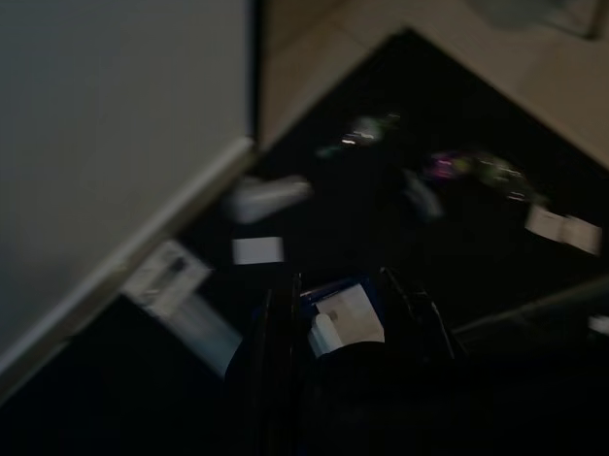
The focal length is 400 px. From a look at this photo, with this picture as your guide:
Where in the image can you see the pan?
(337, 313)

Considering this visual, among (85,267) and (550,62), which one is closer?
(85,267)

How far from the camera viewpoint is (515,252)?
76.8cm

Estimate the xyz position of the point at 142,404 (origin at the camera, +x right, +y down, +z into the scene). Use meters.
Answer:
(-0.246, 0.267, 0.600)

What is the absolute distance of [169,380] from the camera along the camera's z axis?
24.17 inches

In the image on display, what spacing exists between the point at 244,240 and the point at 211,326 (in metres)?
0.156

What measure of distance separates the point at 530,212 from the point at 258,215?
1.804ft

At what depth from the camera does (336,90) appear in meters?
0.846

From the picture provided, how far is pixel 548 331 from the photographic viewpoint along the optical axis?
72.6 centimetres

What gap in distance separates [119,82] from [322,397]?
372 millimetres

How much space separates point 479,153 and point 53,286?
29.84 inches

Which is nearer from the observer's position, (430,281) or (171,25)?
(171,25)

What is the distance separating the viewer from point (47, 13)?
0.268m

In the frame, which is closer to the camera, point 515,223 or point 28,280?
point 28,280

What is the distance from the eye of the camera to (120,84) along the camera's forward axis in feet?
1.202

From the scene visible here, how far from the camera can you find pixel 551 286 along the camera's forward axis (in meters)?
0.756

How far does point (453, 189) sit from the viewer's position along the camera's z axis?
796mm

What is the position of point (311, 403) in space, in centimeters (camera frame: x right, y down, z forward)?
(0.1, 3.5, 7.9)
